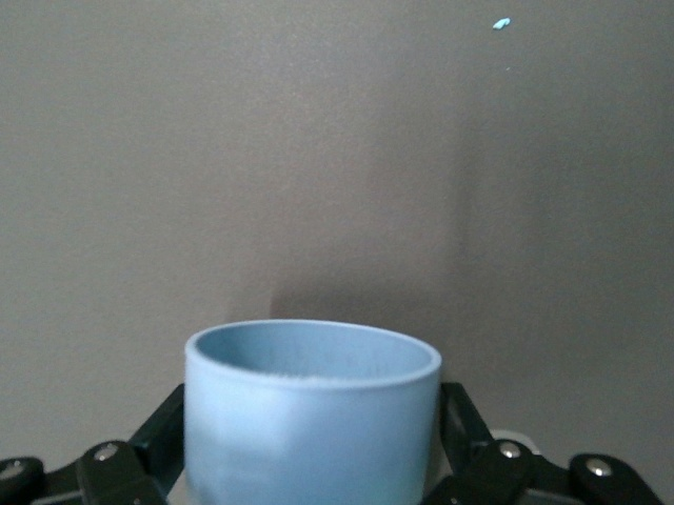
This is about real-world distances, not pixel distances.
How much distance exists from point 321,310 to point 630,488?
113 millimetres

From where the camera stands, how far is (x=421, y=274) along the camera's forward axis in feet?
0.56

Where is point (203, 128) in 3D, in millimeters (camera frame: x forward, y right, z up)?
(185, -62, 57)

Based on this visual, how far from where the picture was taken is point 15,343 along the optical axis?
7.17 inches

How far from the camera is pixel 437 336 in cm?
16.7

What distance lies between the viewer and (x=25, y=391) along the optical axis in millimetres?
179

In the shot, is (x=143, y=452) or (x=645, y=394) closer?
(x=143, y=452)

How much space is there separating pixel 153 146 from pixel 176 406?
118 mm

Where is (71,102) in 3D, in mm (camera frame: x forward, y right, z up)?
(192, -128, 72)

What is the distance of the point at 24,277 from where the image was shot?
0.607 feet

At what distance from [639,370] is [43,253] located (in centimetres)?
25.9

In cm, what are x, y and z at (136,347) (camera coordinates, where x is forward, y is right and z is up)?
(17.7, -8.9, -4.1)

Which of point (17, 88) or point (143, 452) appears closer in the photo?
point (143, 452)

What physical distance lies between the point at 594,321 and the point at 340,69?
15.1 centimetres

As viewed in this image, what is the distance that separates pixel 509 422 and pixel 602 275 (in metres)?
0.07

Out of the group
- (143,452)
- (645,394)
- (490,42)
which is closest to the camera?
(143,452)

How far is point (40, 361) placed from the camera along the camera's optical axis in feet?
0.59

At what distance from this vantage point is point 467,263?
0.17m

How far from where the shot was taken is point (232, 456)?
0.341 feet

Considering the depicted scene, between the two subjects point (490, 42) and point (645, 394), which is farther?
point (490, 42)

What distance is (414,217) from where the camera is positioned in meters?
0.17

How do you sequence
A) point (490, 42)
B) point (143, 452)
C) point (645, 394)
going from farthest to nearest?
point (490, 42) > point (645, 394) > point (143, 452)

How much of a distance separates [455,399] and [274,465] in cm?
6.4
